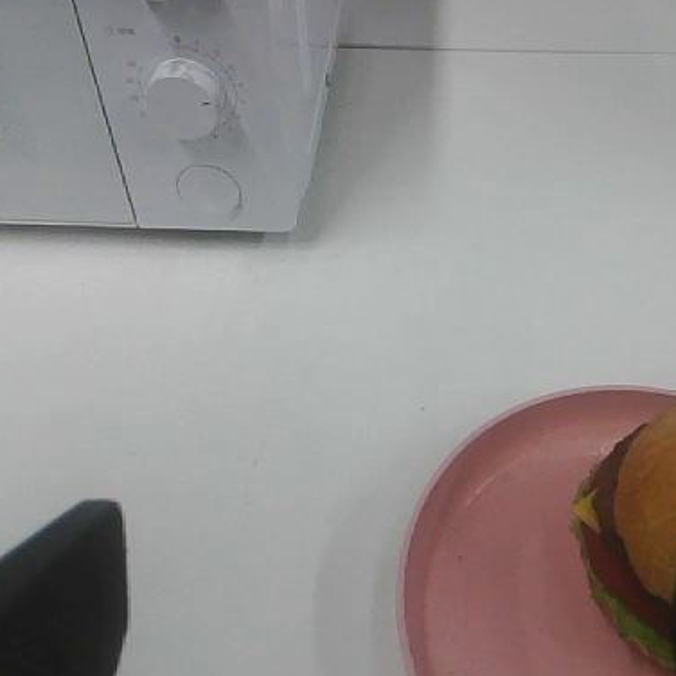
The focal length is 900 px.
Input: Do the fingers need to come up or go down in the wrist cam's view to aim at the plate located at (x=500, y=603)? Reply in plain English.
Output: The answer is down.
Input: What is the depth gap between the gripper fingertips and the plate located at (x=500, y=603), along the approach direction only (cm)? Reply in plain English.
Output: About 19.6 cm.
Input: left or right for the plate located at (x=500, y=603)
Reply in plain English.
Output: The plate located at (x=500, y=603)? right.
